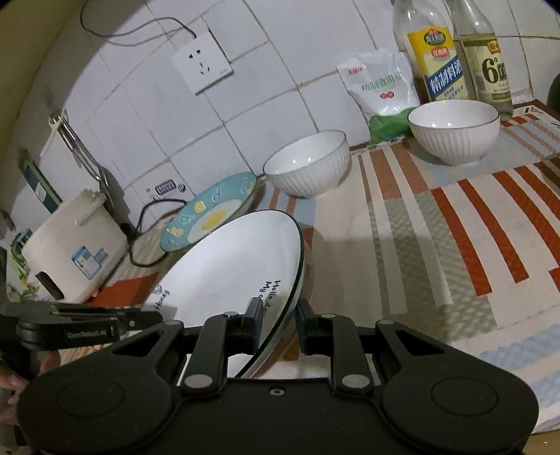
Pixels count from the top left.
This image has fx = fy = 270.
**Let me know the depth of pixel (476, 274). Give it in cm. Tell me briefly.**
Somewhere near 15.5 cm.

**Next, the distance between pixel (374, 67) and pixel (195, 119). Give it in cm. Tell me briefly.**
Close to 33.0 cm.

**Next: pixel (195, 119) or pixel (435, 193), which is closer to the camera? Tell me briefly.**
It looks like pixel (435, 193) is nearer.

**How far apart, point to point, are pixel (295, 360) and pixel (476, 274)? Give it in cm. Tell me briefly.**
Best guess: 15.2 cm.

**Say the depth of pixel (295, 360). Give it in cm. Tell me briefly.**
Roughly 18.0 cm from the viewpoint.

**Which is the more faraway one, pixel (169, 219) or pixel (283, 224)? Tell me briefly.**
That's pixel (169, 219).

